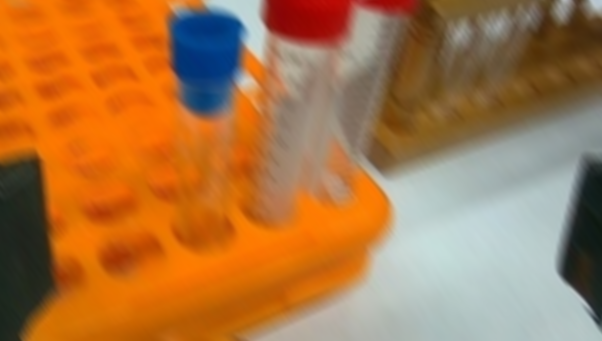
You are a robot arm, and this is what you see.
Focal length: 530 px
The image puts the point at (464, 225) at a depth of twenty-four centimetres.
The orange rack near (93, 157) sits eighteen centimetres from the camera.
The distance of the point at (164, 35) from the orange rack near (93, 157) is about nine centimetres.
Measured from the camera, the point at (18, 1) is twenty-five centimetres away.
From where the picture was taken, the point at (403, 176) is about twenty-six centimetres away.
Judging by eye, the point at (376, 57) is fourteen centimetres from the camera.
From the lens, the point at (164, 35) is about twenty-four centimetres away.
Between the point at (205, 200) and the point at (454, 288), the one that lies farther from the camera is the point at (454, 288).
